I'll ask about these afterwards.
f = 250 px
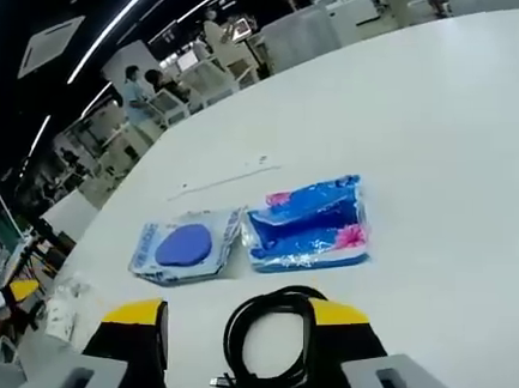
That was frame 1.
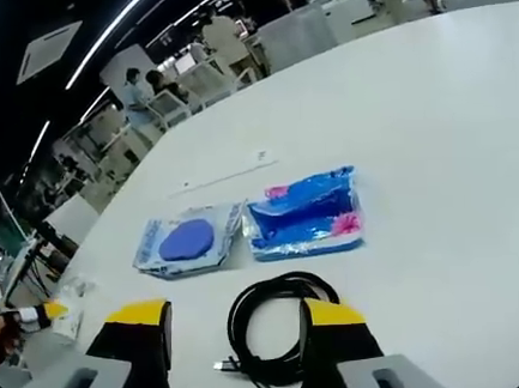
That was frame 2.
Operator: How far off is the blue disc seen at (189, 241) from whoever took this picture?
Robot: 36.6 centimeters
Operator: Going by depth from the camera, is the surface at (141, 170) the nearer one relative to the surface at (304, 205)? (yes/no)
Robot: no
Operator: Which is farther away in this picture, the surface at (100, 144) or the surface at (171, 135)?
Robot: the surface at (100, 144)
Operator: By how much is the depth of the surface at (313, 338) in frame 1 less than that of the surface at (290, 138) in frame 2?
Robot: 38.2 centimeters
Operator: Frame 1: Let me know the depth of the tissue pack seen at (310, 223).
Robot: 26.4 centimeters
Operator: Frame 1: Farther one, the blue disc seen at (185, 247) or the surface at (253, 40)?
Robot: the surface at (253, 40)
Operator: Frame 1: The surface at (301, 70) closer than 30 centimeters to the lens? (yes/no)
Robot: no
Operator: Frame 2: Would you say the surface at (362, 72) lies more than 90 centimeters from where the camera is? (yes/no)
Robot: no
